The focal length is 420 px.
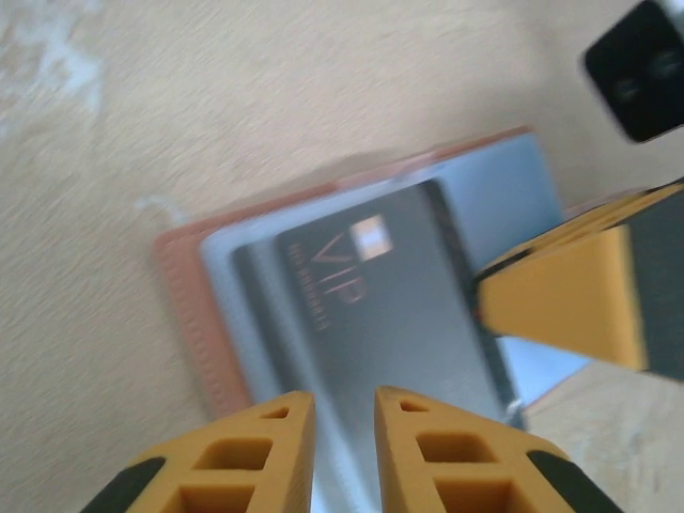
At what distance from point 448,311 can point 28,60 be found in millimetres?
131

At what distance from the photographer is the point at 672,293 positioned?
0.100 metres

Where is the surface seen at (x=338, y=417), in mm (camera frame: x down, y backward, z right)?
(47, -118, 0)

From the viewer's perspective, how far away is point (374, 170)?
143mm

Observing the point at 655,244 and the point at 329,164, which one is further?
the point at 329,164

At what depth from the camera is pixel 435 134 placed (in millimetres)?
157

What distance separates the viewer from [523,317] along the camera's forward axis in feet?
0.379

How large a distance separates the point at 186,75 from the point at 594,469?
0.760ft

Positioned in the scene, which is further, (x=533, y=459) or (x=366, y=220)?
(x=366, y=220)

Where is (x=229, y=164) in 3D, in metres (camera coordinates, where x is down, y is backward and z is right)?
(-0.026, -0.122, -0.032)

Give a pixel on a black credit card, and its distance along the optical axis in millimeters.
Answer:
(385, 310), 124 millimeters

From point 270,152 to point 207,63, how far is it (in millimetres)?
31

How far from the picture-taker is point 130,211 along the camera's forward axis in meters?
0.109

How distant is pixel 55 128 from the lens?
0.102 m

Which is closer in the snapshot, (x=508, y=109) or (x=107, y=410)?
(x=107, y=410)

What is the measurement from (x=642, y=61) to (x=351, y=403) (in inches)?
5.93

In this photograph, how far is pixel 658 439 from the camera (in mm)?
214

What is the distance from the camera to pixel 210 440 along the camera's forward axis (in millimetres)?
70
